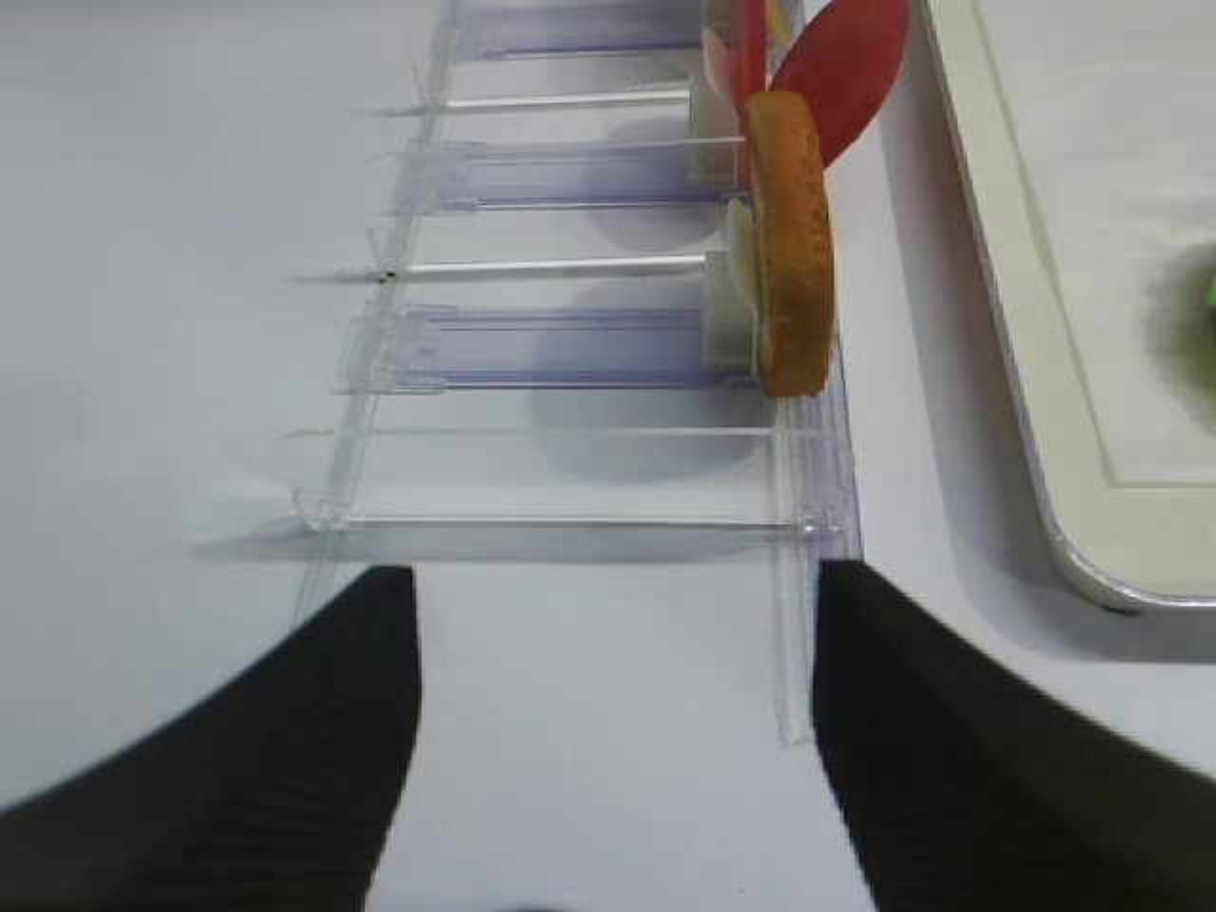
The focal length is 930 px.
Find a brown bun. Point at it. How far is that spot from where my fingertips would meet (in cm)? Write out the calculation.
Where the fingertips would meet: pixel (618, 627), depth ≈ 12.1 cm
Brown bun: pixel (795, 255), depth ≈ 26.1 cm
Ahead = object depth - fingertip depth = 26.1 - 12.1 = 14.0 cm
Right of the fingertips ≈ 5.1 cm
Down from the fingertips ≈ -7.2 cm
Straight-line distance = sqrt(ahead^2 + right^2 + down^2) = sqrt(14.0^2 + 5.1^2 + (-7.2)^2) = 16.5 cm
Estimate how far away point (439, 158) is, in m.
0.431
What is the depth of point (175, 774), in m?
0.071
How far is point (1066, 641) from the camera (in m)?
0.280
